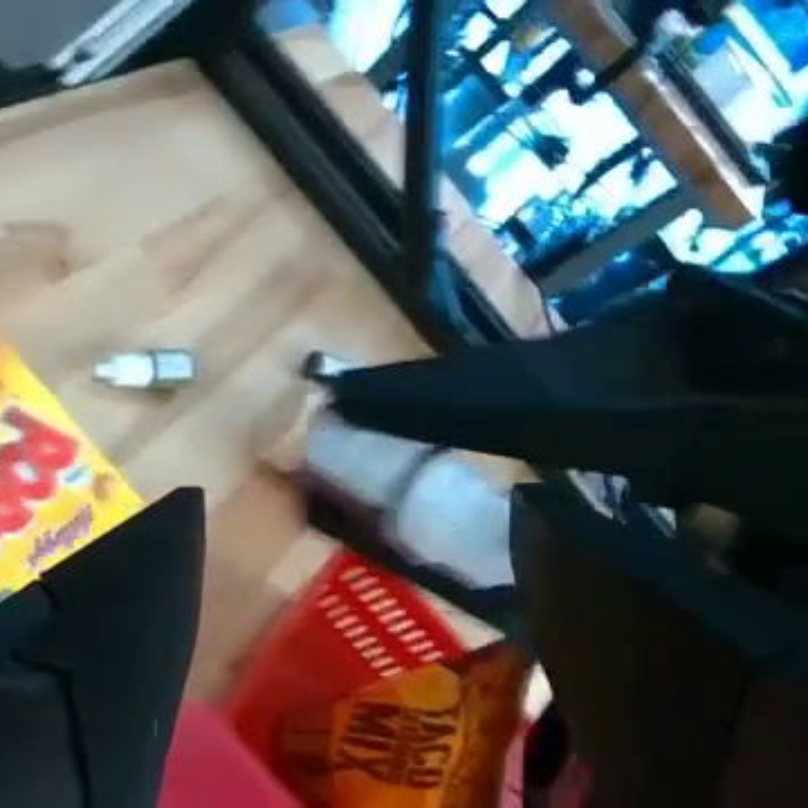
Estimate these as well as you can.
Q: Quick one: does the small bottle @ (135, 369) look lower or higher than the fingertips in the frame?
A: higher
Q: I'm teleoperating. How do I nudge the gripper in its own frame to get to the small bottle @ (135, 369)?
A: 92 mm left; 54 mm down; 236 mm forward
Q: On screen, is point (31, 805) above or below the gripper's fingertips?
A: below
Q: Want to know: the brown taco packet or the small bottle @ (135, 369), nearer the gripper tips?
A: brown taco packet
